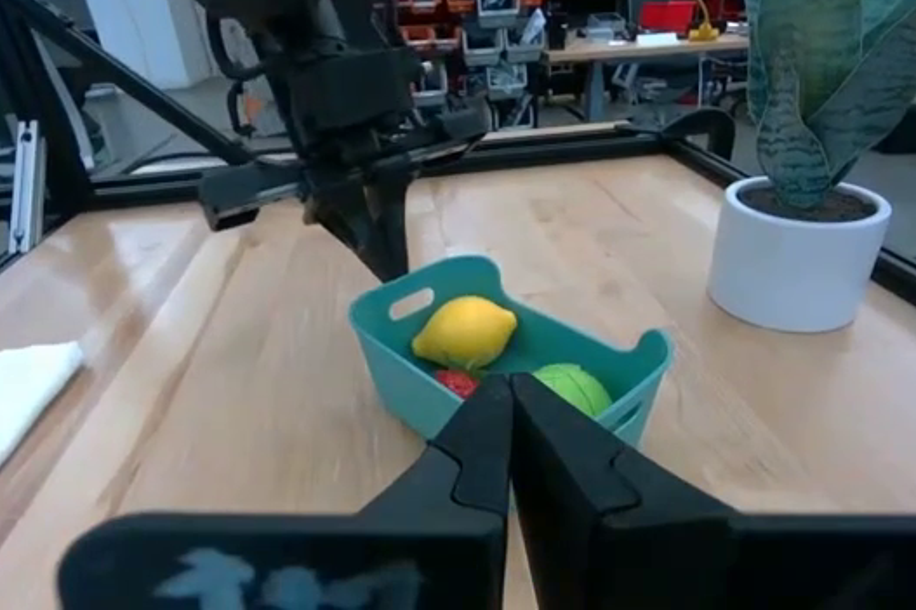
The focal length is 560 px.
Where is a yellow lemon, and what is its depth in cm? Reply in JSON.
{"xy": [461, 339], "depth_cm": 30.4}
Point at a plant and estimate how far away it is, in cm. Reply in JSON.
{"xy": [843, 37], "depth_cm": 28.3}
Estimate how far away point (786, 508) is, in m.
0.247
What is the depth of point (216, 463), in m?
0.292
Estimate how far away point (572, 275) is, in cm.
43.9
